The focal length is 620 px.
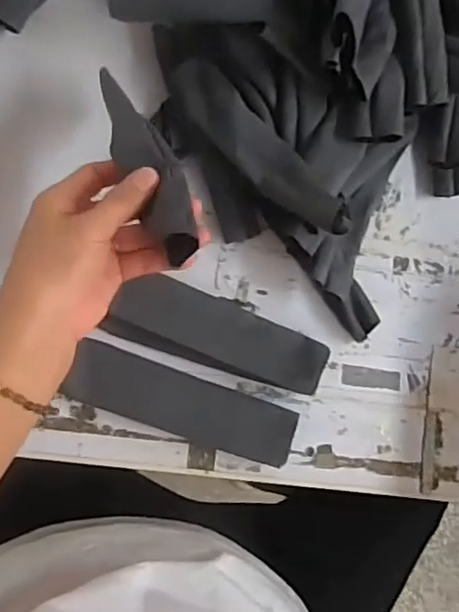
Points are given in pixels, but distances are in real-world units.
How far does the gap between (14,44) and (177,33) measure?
13.3 cm

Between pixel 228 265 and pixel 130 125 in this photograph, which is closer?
pixel 130 125

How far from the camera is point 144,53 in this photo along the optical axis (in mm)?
523

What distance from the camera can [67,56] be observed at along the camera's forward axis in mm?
522

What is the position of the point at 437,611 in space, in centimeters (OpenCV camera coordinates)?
(44.4, 65.6, 130.0)

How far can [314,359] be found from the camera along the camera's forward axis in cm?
48.8

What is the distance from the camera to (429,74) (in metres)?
0.491

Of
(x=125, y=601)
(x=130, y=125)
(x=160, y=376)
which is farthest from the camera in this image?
(x=160, y=376)

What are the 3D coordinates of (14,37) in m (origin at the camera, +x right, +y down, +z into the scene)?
(-0.176, -0.218, 0.511)

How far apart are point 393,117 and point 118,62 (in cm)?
23.1

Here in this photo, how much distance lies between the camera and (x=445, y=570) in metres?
1.310

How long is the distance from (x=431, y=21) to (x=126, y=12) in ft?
0.774

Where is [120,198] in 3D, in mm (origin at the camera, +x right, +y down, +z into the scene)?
(-68, -66, 385)

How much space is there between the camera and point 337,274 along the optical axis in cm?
48.8

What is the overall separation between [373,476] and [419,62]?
1.089 feet

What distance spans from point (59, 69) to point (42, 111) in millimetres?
39

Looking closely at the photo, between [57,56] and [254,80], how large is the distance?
167 mm

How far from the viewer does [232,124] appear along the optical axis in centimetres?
47.7

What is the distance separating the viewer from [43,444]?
1.535 feet

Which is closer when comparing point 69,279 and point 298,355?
point 69,279

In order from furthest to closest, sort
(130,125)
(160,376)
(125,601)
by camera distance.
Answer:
(160,376) > (130,125) > (125,601)

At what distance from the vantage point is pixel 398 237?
1.783 feet

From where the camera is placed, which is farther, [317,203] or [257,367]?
[257,367]
